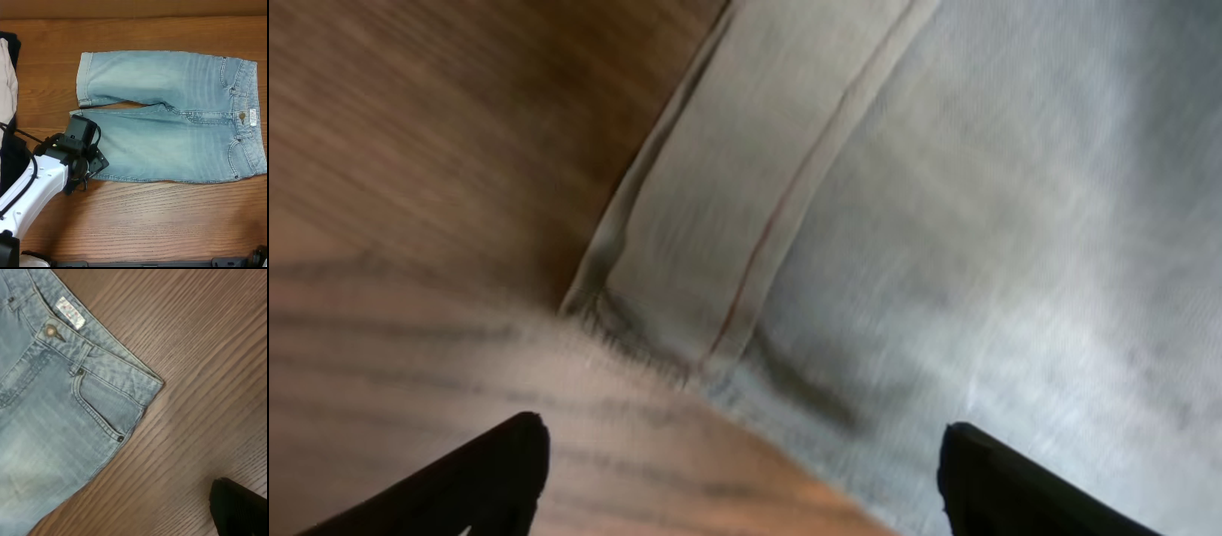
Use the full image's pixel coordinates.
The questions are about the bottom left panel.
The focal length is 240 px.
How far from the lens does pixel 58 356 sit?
1.151 ft

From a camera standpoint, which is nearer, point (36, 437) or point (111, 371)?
point (111, 371)

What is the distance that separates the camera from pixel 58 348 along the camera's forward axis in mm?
350

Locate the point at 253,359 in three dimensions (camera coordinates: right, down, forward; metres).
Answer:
(0.138, -0.051, 0.299)

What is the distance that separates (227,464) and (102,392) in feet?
0.61

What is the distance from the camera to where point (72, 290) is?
1.106 feet

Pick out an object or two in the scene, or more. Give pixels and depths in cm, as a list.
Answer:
- shorts [15,402]: 37.4 cm
- button [48,333]: 35.1 cm

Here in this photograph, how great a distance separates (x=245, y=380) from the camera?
11.92 inches

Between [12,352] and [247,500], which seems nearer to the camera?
[247,500]

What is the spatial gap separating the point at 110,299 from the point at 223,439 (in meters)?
0.23

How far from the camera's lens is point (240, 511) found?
0.263 ft

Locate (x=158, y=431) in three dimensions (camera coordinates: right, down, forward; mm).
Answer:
(32, 39, 330)

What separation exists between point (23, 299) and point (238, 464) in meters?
0.38

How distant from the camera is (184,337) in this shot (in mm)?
312

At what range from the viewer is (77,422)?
0.35 meters

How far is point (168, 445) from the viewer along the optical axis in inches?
12.95

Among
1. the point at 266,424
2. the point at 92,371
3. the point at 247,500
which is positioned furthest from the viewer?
the point at 92,371

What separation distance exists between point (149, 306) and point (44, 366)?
0.582ft
